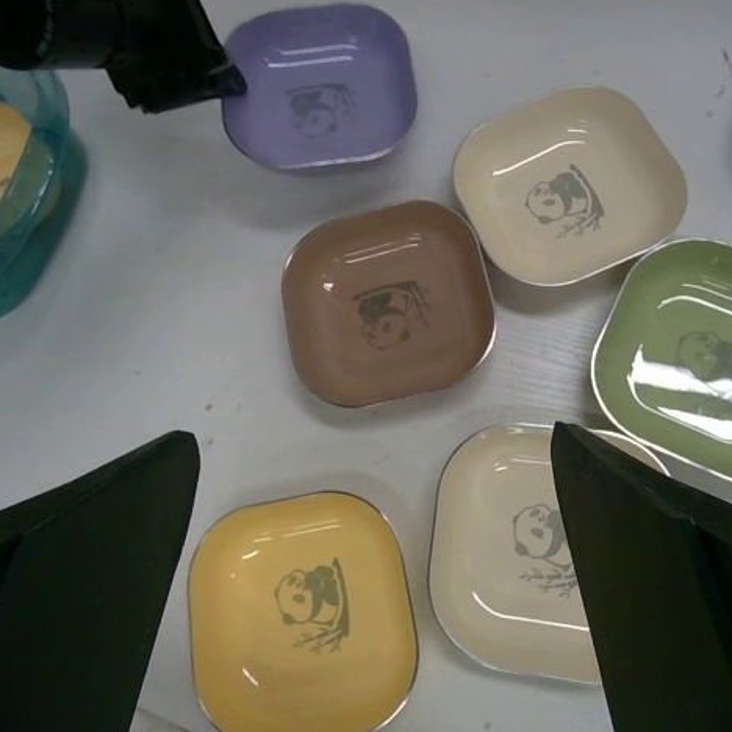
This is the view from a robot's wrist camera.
Prompt: Turn this photo upside down. Is the panda drawing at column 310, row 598 then to the left or right of the gripper?
Response: right

Prompt: After a pan to centre the cream plate at column 505, row 595 that goes twice as far as needed, on which side of centre does the cream plate at column 505, row 595 end up, left or right?
Response: left

Prompt: Suppose the panda drawing was the goal and the gripper had been traveling to the left as the camera sees it. Has it overshot or stopped short?
Response: stopped short

